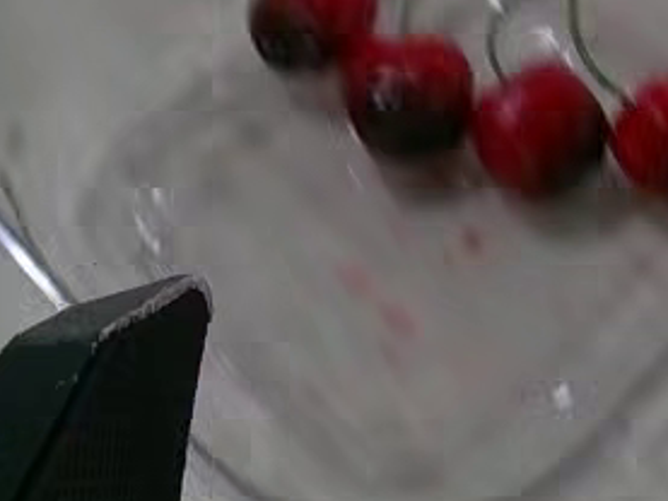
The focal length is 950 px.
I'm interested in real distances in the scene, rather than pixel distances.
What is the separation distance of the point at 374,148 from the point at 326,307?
0.126ft

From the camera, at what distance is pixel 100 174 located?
0.237 m

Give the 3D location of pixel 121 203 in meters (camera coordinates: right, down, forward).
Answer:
(-0.050, -0.011, 0.233)

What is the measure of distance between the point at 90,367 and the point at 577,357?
0.148 m

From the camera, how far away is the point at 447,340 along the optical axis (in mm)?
208

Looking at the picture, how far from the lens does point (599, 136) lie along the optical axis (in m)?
0.209

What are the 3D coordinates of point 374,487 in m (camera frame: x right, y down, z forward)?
(0.009, 0.049, 0.196)

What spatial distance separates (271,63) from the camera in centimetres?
23.0

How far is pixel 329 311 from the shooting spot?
0.214 m

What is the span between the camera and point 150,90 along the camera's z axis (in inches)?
9.70

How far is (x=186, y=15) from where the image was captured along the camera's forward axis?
255 mm

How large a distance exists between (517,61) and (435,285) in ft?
0.213

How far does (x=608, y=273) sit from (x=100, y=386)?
15.8cm

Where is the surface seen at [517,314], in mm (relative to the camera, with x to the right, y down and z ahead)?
(41, 14, 209)

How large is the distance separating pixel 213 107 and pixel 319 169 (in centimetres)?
3.2

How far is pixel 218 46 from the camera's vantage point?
251 millimetres

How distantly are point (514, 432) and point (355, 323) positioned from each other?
4.2 cm

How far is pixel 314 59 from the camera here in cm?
22.6
